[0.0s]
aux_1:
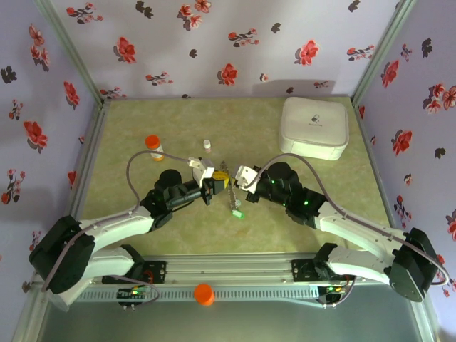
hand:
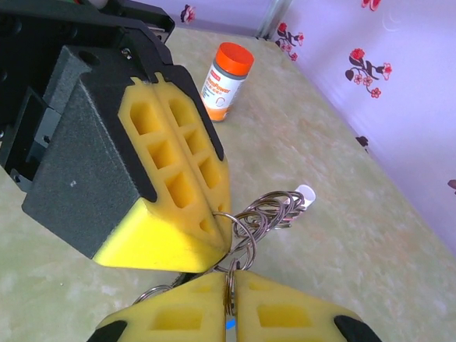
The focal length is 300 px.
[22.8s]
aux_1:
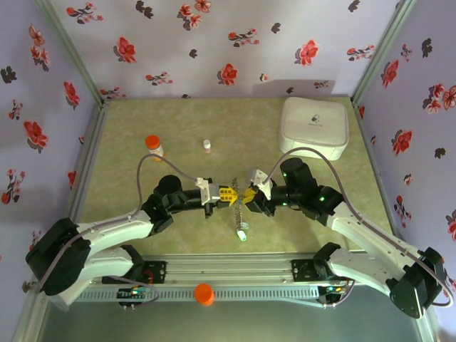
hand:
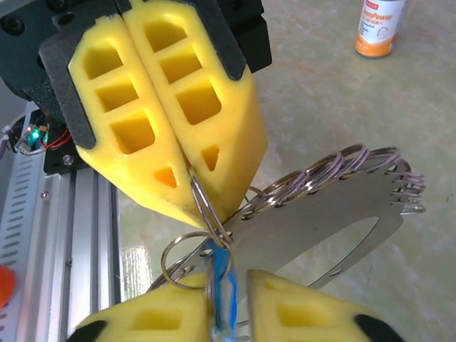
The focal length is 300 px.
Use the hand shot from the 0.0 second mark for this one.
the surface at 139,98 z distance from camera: 9.1 cm.
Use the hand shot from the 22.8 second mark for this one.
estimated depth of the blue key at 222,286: 8.2 cm.
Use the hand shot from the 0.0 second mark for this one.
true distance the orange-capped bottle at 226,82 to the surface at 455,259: 46.8 cm.
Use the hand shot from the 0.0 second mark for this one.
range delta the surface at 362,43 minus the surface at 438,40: 10.9 cm.
